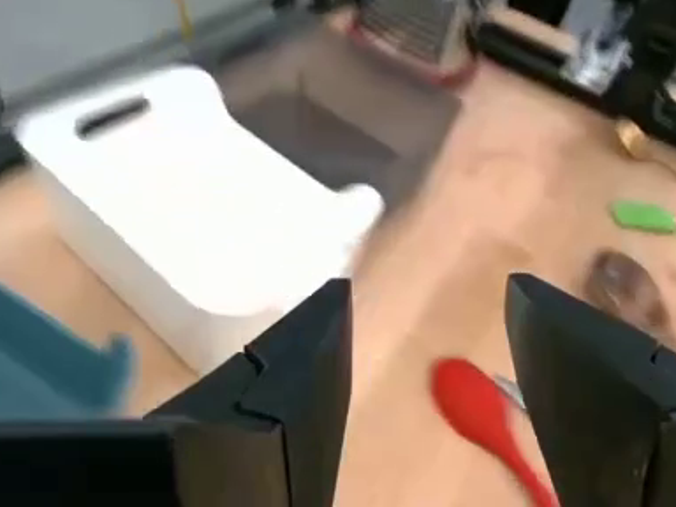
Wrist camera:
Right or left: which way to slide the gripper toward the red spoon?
right
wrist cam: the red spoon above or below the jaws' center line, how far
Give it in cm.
down 18.1 cm
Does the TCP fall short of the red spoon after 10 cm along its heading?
yes
